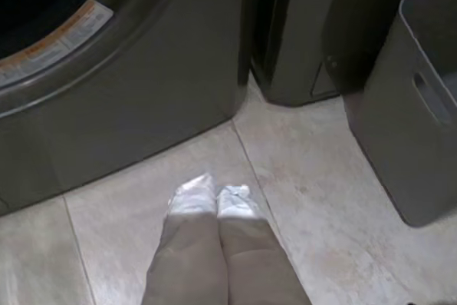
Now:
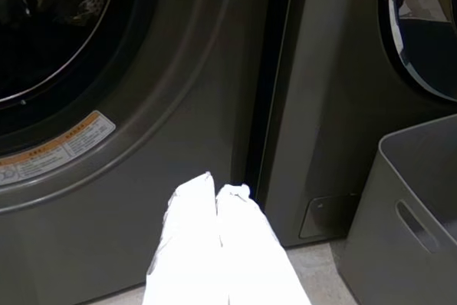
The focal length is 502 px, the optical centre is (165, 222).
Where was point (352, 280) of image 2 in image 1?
[363, 136]
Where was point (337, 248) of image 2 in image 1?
[351, 102]
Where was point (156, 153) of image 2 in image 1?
[159, 36]
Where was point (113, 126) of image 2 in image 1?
[110, 12]
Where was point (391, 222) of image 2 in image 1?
[406, 89]
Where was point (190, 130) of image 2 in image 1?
[194, 8]
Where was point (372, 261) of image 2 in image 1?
[384, 123]
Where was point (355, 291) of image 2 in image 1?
[366, 147]
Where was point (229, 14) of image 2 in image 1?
out of view
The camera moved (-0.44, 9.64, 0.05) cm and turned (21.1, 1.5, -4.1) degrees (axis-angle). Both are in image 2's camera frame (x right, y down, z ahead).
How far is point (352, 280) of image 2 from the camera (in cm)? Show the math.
Same point in image 1: (363, 136)
Lens distortion: small
Without the rotation = (363, 136) rotated by (-21.1, -1.5, 4.1) degrees = (349, 337)
Parallax in y = 337 - 280 = 57 px
Pixels from centre = 337 - 222 = 115 px
Depth = (focal length * move down - pixels from centre * move ahead) / parallax = (502 * 9.64 - 115 * 0.05) / 57 = (4839.28 - 5.75) / 57 = 4833.53 / 57 = 84.8 cm
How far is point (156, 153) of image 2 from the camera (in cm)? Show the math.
Same point in image 1: (159, 36)
Lens distortion: small
Without the rotation = (159, 36) rotated by (-21.1, -1.5, 4.1) degrees = (153, 228)
Parallax in y = 228 - 153 = 75 px
Pixels from centre = 228 - 222 = 6 px
Depth = (focal length * move down - pixels from centre * move ahead) / parallax = (502 * 9.64 - 6 * 0.05) / 75 = (4839.28 - 0.3) / 75 = 4838.98 / 75 = 64.5 cm
